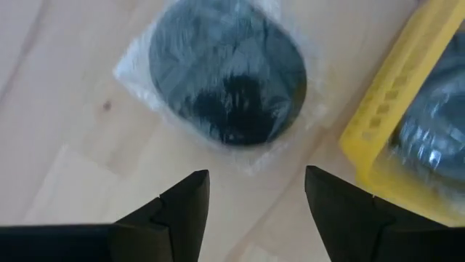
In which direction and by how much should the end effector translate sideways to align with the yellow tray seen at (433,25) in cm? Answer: 6.9 right
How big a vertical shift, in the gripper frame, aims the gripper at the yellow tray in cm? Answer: 6.4 up
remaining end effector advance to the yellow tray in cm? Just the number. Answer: 0.6
